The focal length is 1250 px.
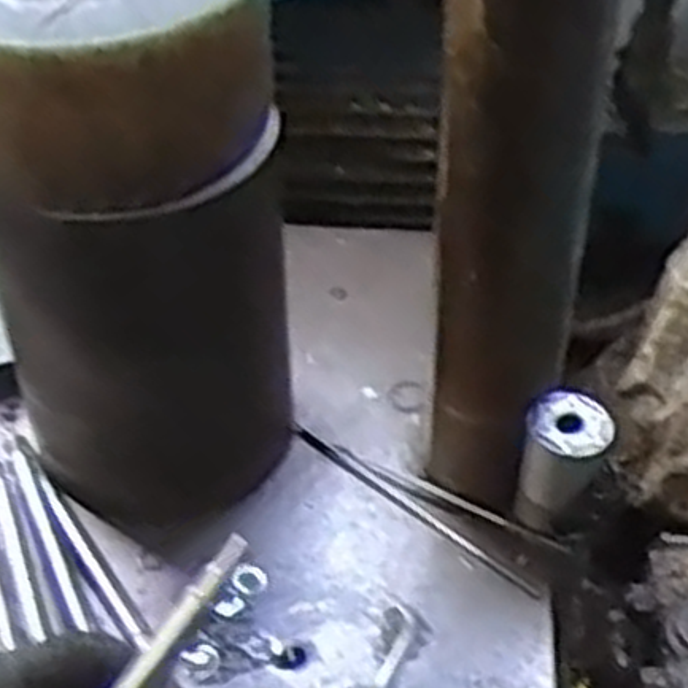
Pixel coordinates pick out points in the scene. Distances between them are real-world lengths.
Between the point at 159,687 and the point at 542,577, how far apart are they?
24.6cm

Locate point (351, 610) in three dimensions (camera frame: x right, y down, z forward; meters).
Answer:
(0.003, 0.124, 0.575)

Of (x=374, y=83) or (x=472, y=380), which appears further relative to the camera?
(x=374, y=83)

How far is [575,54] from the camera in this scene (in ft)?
1.55

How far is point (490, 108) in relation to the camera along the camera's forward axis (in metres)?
0.48

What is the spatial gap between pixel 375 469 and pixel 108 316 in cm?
16.6

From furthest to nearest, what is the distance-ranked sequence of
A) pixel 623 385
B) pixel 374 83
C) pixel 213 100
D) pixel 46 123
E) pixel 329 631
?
pixel 374 83 → pixel 623 385 → pixel 329 631 → pixel 213 100 → pixel 46 123

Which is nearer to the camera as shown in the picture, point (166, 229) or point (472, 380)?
point (166, 229)

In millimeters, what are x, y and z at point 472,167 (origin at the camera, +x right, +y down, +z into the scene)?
(52, -70, 506)

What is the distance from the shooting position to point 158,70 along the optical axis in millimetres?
479

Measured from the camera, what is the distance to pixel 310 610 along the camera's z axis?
58.0 centimetres

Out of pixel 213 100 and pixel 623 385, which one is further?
pixel 623 385

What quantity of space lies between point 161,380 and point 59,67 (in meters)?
0.18

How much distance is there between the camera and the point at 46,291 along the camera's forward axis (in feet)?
1.83

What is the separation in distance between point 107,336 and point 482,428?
0.18 m

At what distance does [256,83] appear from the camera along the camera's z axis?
0.54 meters

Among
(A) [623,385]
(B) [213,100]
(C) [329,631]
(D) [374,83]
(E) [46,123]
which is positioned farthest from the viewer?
(D) [374,83]

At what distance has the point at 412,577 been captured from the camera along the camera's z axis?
0.59 meters

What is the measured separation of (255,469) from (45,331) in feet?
0.42

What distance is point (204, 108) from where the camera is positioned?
0.52 metres

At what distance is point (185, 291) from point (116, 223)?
0.171ft

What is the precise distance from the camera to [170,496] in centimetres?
66.8

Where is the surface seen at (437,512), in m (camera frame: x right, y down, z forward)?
(0.048, 0.086, 0.632)
